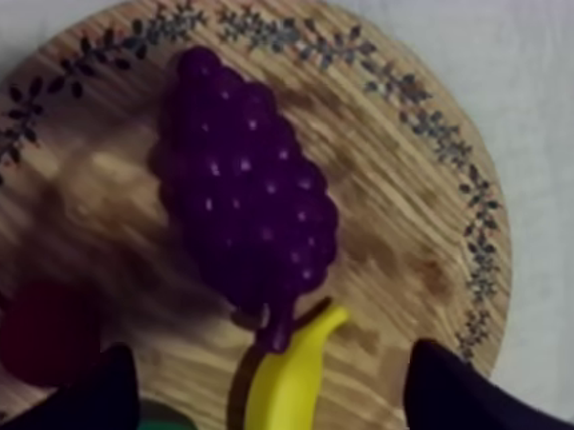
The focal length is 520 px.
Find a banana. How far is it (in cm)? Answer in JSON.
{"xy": [286, 382], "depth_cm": 24.5}
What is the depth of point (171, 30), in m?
0.23
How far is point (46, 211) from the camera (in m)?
0.23
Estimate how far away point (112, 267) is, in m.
0.25
